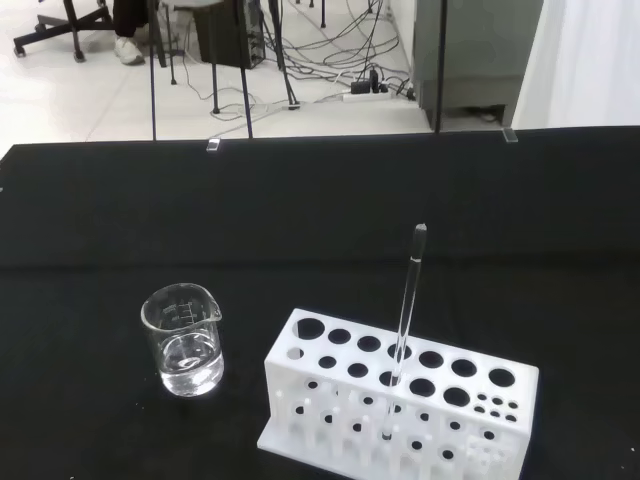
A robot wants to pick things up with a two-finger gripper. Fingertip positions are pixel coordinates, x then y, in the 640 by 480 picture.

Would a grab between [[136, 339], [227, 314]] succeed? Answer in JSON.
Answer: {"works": true}

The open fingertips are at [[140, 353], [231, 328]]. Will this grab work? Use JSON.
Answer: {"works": true}

